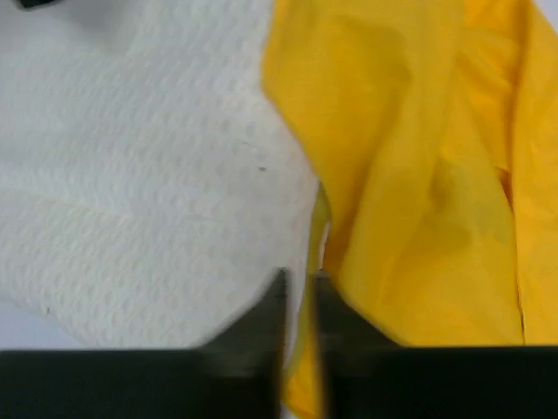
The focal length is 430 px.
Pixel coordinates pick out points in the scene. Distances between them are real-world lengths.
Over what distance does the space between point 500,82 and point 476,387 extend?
1.109 feet

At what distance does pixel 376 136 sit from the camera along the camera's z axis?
26.0cm

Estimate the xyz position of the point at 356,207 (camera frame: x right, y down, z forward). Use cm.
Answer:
(5.0, -0.1, 26.9)

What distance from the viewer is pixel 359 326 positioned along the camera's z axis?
0.091 metres

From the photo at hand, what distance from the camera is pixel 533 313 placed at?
11.56 inches

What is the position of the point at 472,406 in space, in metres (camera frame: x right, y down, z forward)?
(0.014, 0.015, 0.030)

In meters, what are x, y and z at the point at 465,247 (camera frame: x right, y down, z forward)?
(0.129, 0.026, 0.284)

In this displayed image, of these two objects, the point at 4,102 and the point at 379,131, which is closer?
the point at 379,131

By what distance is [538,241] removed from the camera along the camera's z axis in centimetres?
29.5

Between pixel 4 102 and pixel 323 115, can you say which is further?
pixel 4 102

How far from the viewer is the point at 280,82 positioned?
252 millimetres

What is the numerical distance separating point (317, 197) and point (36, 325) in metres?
0.341

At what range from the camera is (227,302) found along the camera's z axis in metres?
0.265

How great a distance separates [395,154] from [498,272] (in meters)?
0.122

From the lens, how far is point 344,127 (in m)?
0.259

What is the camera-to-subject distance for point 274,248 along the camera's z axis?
25.8 centimetres

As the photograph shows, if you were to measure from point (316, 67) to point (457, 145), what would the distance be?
117 mm

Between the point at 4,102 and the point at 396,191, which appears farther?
the point at 4,102

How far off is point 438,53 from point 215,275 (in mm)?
212

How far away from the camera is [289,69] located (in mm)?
254

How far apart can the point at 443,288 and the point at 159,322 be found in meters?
0.193
